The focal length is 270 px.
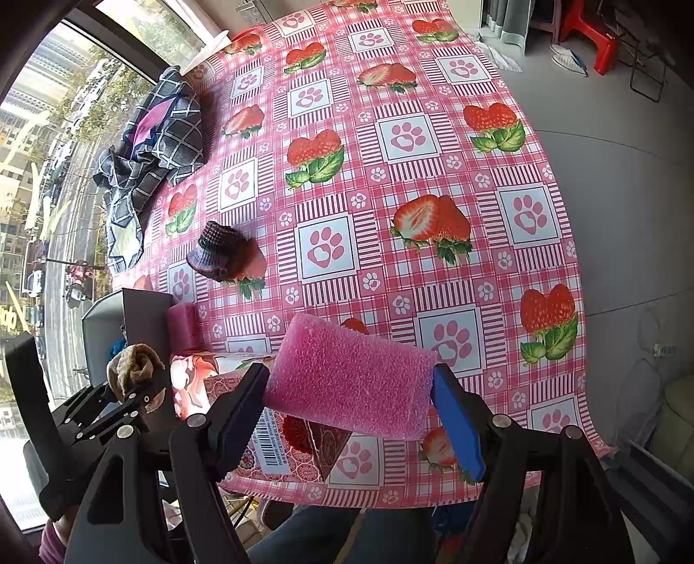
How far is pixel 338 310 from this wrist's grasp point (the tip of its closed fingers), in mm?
167

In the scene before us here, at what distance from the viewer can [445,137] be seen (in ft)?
0.902

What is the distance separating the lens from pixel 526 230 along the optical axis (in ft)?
0.813

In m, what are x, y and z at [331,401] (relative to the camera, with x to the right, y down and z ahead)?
(-0.007, 0.042, 0.100)

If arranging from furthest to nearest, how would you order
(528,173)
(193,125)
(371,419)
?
1. (193,125)
2. (528,173)
3. (371,419)

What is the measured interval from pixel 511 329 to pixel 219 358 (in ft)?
1.044

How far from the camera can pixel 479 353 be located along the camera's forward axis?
0.256 m

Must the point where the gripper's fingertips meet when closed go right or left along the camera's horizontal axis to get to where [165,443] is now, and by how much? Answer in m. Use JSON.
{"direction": "left", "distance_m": 0.056}

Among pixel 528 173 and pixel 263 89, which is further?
pixel 263 89

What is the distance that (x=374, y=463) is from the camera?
0.266 m

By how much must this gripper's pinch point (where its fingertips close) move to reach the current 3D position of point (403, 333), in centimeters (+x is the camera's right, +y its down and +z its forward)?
(5.5, 0.2, 14.8)

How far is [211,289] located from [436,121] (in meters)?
0.378

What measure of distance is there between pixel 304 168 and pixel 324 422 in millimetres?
310

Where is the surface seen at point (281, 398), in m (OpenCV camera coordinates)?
(-0.027, 0.041, 0.099)

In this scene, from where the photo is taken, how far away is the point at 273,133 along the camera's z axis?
0.332 metres

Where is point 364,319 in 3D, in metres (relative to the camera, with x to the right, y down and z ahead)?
(0.015, 0.025, 0.288)

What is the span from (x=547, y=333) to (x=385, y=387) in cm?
24.4

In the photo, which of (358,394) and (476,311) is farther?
(476,311)

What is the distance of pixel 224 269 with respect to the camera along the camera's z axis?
0.298 m

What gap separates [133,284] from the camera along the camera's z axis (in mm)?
391

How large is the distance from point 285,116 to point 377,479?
505 mm

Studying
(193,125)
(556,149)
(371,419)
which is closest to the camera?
(371,419)

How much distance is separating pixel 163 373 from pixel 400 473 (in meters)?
0.265

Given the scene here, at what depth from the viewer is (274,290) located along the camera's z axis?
0.314 meters

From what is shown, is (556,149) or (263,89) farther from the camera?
(556,149)

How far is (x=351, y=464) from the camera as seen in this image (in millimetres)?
273

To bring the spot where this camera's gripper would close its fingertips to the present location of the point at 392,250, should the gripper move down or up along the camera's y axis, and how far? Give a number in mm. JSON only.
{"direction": "up", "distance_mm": 86}
